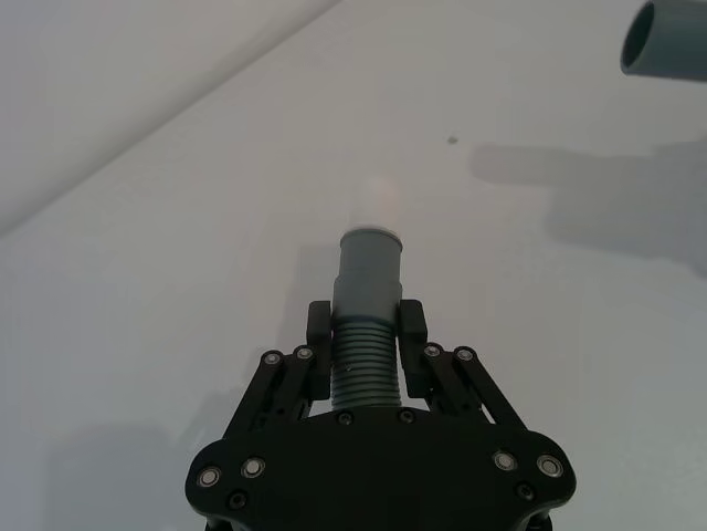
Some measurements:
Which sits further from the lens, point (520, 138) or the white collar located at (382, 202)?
point (520, 138)
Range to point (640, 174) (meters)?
0.253 meters
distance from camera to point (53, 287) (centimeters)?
26.5 centimeters
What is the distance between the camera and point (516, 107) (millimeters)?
282 millimeters
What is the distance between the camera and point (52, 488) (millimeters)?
198 millimeters
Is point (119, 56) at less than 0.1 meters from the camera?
no
